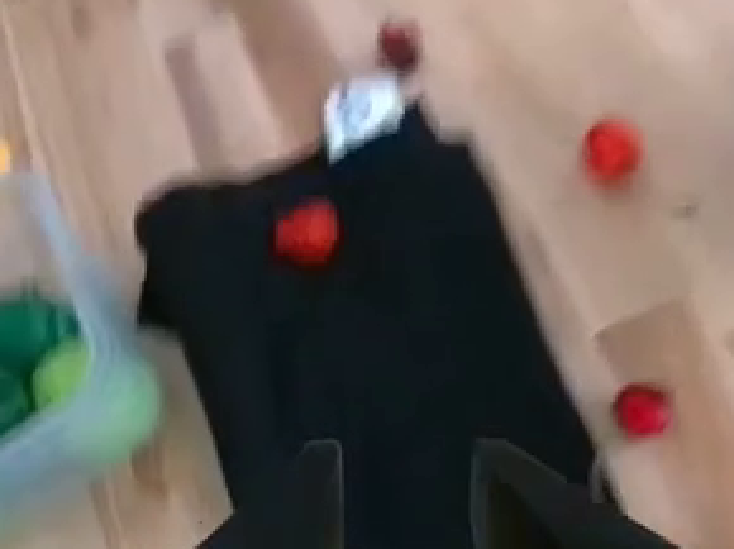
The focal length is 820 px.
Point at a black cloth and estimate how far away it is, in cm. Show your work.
Pixel: (378, 352)
Edge pixels: (223, 464), (540, 337)
Span in the image = √((540 - 223)² + (464 - 337)²) = 341 px
Physical span ≈ 14.0 cm
Distance from the camera = focal length · physical span / span in the image = 820 · 14.0 / 341 = 33.7 cm
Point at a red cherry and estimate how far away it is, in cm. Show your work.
Pixel: (613, 150)
Edge pixels: (612, 120), (612, 185)
Span in the image = 185 - 120 = 65 px
Physical span ≈ 2.7 cm
Distance from the camera = focal length · physical span / span in the image = 820 · 2.7 / 65 = 34.1 cm
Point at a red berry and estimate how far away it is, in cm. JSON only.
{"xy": [310, 228], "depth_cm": 36.2}
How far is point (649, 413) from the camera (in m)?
0.30
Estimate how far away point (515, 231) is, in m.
0.36
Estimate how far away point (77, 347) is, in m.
0.34
